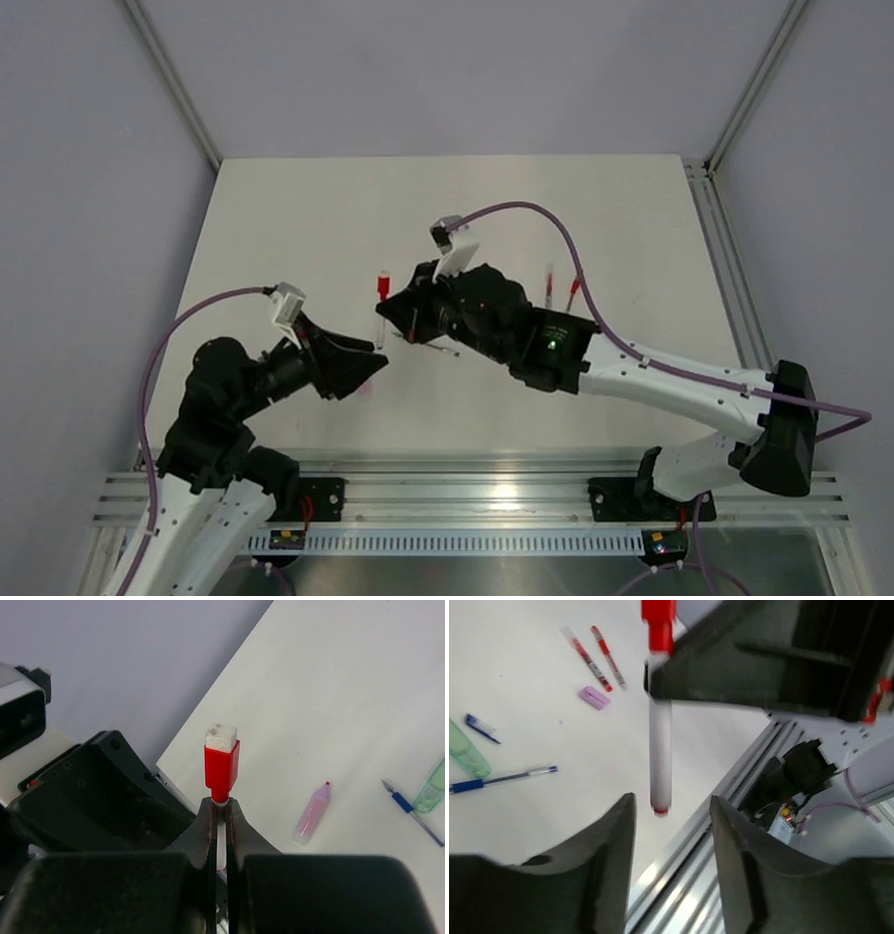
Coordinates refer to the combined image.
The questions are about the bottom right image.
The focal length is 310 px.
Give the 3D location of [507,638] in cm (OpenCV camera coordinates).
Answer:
(-24.6, -19.3, 46.9)

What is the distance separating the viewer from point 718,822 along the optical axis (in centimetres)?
11.8

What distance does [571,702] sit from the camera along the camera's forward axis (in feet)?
1.559

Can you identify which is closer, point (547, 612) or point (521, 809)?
point (521, 809)

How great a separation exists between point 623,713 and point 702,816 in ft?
0.701

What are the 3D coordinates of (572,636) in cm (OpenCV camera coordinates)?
(-17.3, -22.9, 54.5)

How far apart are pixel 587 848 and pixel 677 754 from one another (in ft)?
1.510

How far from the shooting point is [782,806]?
623mm

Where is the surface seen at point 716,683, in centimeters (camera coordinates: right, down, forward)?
(1.7, -3.2, 11.8)

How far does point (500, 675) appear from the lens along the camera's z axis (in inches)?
17.03

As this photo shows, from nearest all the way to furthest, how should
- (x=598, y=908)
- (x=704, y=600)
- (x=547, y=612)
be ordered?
1. (x=598, y=908)
2. (x=547, y=612)
3. (x=704, y=600)

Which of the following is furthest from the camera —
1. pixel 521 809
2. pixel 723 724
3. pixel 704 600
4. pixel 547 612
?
pixel 704 600

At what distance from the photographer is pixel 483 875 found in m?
0.039

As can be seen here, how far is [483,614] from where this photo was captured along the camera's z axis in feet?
1.535

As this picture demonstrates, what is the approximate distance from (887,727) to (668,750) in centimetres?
44.1

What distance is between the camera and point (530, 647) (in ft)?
1.586

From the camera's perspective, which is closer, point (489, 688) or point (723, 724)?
point (489, 688)

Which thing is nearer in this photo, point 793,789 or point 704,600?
point 793,789

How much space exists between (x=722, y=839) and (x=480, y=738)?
1.211 feet

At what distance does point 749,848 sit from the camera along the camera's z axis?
8.2 cm

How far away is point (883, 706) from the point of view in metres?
0.121

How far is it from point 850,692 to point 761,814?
468 mm

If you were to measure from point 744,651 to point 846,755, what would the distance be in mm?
436
